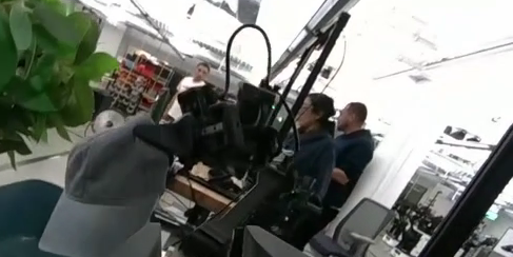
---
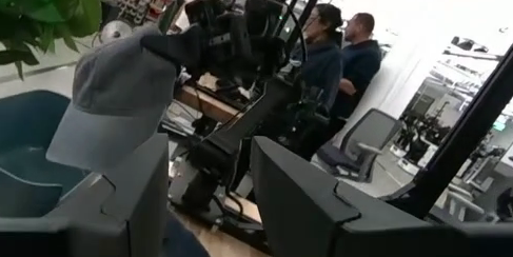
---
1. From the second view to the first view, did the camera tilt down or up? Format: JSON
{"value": "up"}
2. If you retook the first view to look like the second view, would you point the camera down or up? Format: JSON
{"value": "down"}
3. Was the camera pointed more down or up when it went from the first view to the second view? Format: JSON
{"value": "down"}
